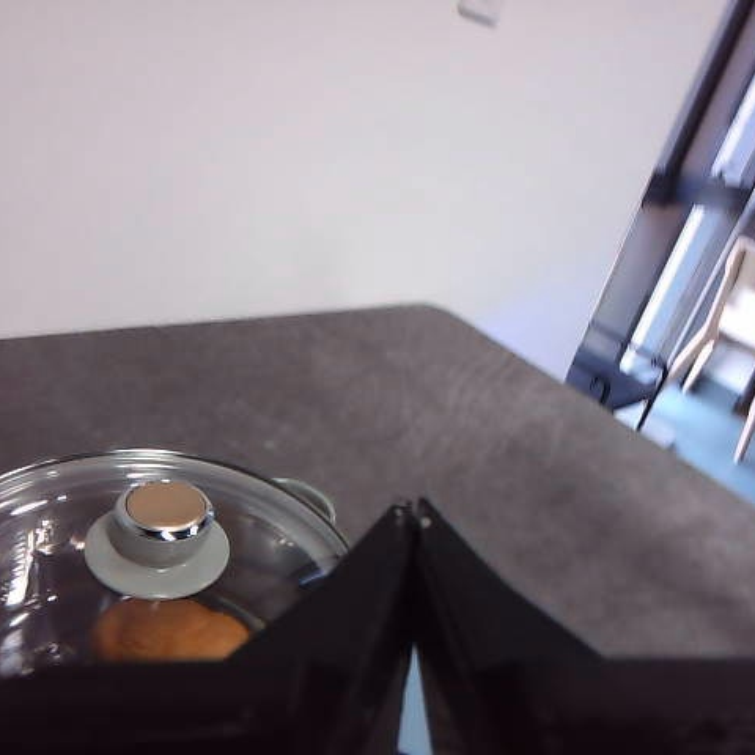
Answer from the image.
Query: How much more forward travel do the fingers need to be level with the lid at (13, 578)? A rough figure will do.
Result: 21 centimeters.
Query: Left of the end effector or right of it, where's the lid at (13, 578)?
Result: Left.
